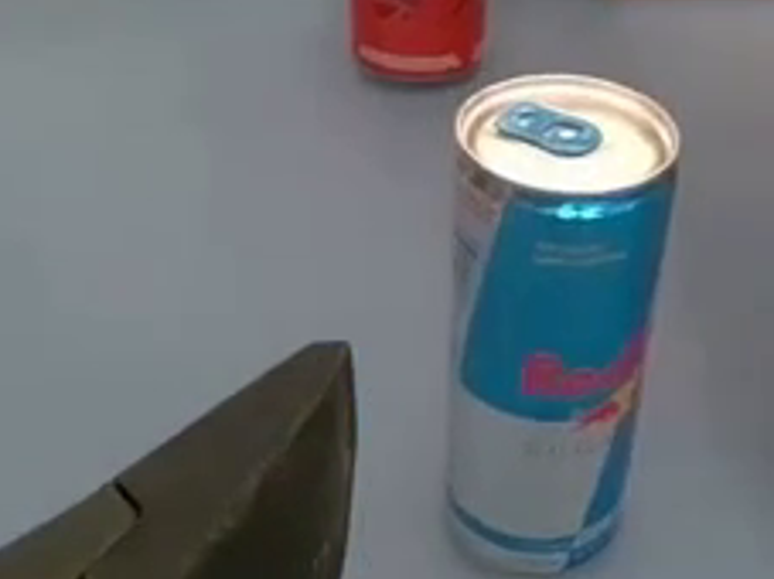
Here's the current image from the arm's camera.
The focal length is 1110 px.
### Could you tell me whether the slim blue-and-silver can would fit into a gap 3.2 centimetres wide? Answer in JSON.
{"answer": false}

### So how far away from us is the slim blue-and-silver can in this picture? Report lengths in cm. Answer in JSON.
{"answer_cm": 25.7}

